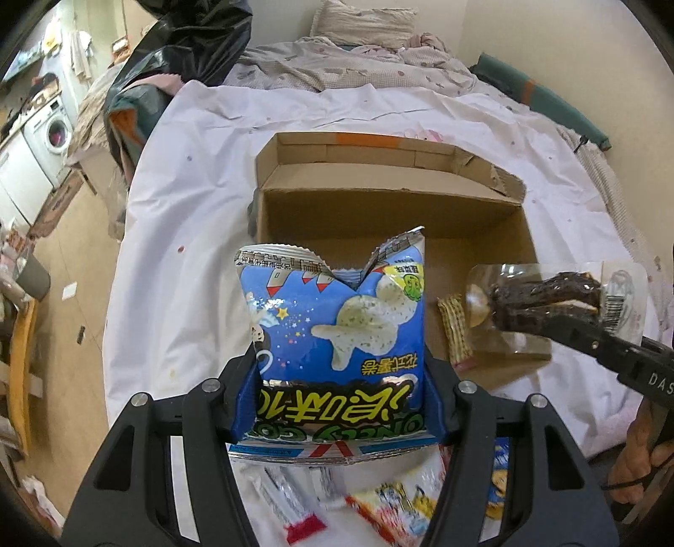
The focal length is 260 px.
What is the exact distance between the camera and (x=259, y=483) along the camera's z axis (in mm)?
185

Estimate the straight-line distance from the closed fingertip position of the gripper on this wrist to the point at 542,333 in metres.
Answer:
0.140

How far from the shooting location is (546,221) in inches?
14.87

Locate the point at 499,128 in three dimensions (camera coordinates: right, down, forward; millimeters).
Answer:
(466, -409, 562)

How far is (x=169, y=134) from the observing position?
0.337 metres

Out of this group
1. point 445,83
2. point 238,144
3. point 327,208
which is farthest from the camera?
point 445,83

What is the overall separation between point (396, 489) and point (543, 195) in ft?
2.173

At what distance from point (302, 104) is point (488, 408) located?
0.754 m

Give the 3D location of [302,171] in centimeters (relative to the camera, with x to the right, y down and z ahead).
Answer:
(-4.1, -10.9, 27.3)

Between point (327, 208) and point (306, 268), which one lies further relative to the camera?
point (327, 208)

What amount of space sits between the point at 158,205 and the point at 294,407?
36.3 centimetres

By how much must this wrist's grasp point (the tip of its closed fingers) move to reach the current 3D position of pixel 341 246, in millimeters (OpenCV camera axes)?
(4, -62, 173)

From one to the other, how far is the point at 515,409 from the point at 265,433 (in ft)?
0.293

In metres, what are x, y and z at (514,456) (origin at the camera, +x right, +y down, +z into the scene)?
(0.056, 0.059, 0.052)

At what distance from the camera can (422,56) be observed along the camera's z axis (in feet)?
2.645

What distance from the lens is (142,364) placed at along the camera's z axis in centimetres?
24.1

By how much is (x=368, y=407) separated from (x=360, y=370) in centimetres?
1.4

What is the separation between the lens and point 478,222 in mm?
280

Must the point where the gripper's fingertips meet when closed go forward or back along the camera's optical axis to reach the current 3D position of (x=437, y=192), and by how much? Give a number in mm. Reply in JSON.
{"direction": "forward", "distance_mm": 91}

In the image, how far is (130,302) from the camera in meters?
0.254

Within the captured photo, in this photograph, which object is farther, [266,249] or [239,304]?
[239,304]

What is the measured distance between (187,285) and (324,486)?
286mm

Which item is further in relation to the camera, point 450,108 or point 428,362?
point 450,108

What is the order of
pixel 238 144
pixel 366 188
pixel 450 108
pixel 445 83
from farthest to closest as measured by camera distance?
pixel 445 83
pixel 450 108
pixel 238 144
pixel 366 188

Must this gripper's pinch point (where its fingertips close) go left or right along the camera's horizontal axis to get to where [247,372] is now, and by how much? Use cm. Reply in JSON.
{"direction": "left", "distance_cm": 3.1}

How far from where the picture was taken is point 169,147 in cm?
33.5

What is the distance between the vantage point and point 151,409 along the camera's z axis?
5.7cm
